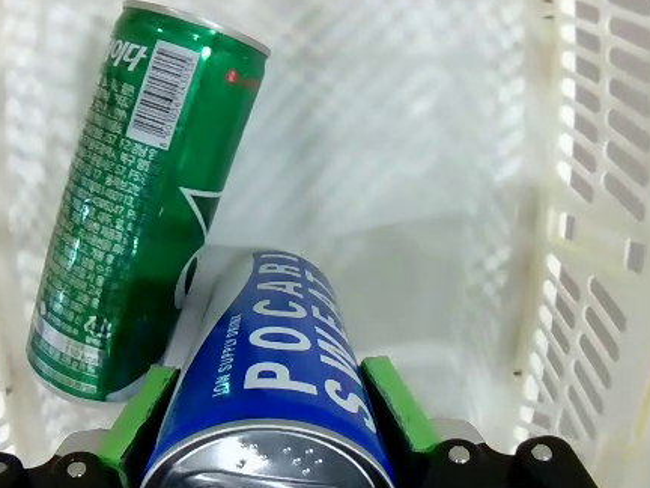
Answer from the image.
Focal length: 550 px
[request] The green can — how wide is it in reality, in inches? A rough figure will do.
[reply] 2 in.
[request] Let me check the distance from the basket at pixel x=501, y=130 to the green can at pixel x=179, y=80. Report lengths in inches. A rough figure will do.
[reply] 5 in.
